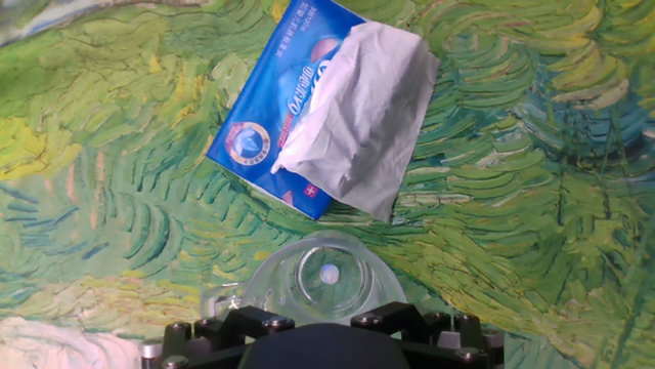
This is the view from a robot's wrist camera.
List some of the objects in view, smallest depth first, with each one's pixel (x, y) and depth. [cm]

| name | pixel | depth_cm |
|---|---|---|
| blue tissue pack | [309, 33] | 32.5 |
| clear glass cup | [328, 276] | 35.4 |

